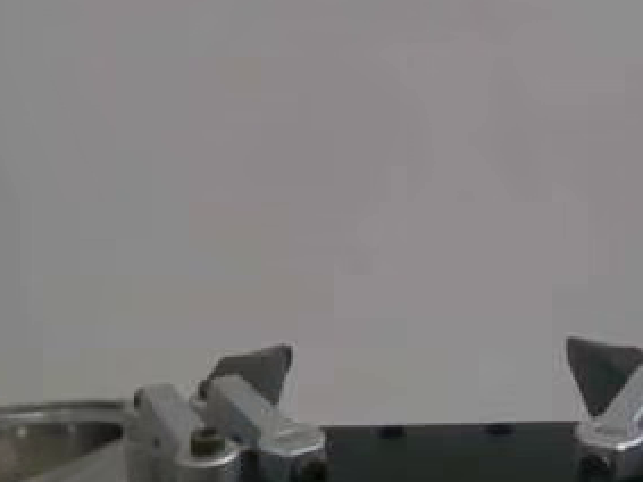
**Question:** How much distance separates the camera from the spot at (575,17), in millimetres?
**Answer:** 647

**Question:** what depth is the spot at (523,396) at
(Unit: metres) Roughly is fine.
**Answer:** 0.65

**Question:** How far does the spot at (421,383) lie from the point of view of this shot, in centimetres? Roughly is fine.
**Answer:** 66

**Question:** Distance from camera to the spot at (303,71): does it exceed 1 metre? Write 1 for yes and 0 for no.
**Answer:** 0

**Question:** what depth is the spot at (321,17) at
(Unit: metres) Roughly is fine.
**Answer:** 0.66

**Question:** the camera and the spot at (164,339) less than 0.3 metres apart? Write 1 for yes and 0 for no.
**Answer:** 0

